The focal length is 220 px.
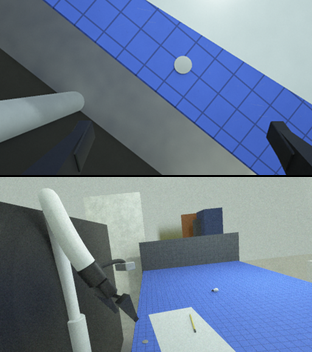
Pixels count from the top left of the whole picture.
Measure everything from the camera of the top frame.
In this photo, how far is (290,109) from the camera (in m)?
0.246

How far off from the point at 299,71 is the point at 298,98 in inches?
1.27

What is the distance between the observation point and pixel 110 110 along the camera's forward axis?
37.39 inches

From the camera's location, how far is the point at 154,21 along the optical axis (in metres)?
0.241

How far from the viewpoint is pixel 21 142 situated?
1.675ft

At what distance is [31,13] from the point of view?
933 millimetres

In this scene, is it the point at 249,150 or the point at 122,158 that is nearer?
the point at 249,150

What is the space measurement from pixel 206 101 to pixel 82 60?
79.9 cm

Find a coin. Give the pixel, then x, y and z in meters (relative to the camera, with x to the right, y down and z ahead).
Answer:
(182, 65), at (0.030, -0.025, 0.241)

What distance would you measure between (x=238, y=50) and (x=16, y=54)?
970mm

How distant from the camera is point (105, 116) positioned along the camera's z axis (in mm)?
950

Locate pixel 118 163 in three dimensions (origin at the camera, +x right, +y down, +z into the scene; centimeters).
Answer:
(-12.6, 26.3, 75.8)

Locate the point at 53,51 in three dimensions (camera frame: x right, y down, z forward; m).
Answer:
(-0.430, -0.151, 0.939)

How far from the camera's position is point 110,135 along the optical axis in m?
0.940

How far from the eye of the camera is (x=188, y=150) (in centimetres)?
95.9

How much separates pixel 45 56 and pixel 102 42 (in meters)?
0.810
